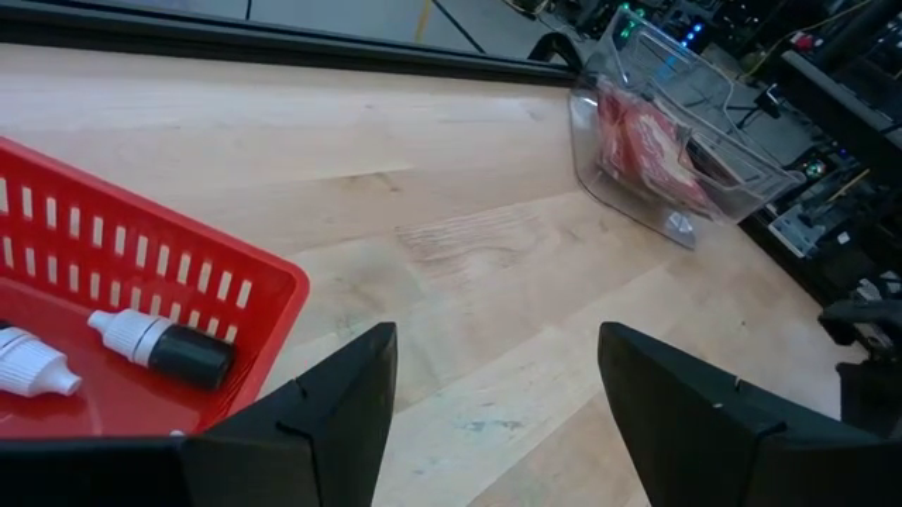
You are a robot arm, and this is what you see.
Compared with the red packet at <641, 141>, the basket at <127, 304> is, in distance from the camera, closer.
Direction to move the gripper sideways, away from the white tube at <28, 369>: right.
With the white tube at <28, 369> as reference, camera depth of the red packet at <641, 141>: farther.
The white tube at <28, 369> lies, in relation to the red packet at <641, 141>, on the left side of it in the image.
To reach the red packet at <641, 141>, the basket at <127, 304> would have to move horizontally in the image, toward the right.
